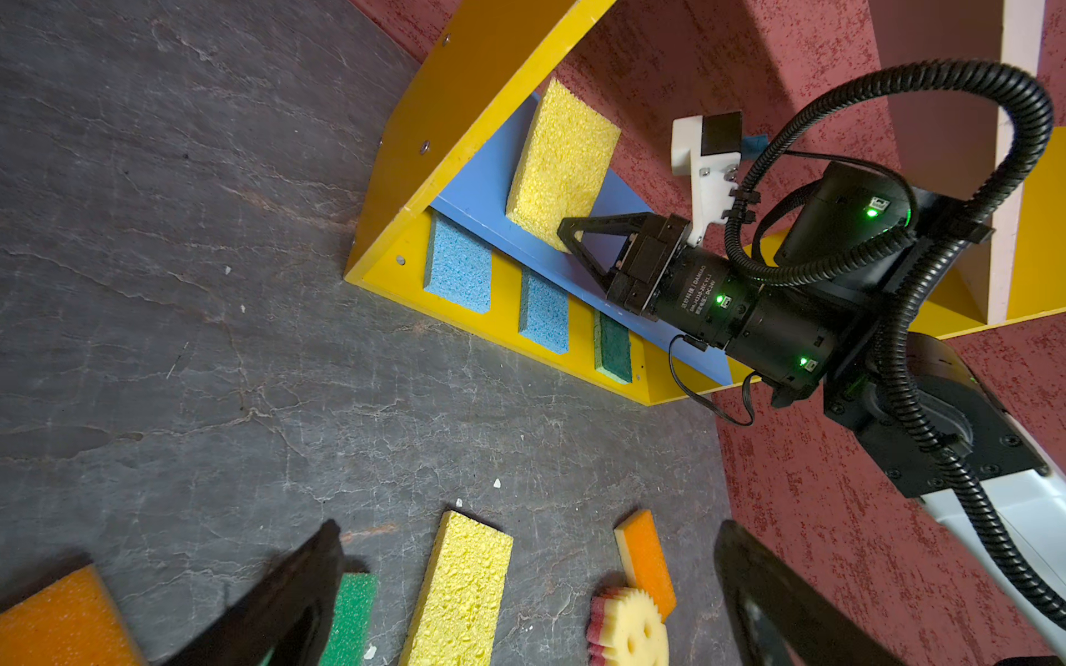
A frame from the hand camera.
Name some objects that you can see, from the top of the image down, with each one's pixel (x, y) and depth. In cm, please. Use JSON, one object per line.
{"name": "yellow shelf", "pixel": [491, 55], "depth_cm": 21.9}
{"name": "blue sponge", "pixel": [458, 265], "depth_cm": 40.5}
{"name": "yellow shelf", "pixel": [398, 276], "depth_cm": 36.5}
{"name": "blue sponge", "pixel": [544, 317], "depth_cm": 47.6}
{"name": "green sponge", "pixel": [612, 349], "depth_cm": 56.2}
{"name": "orange sponge", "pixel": [645, 568], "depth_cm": 47.8}

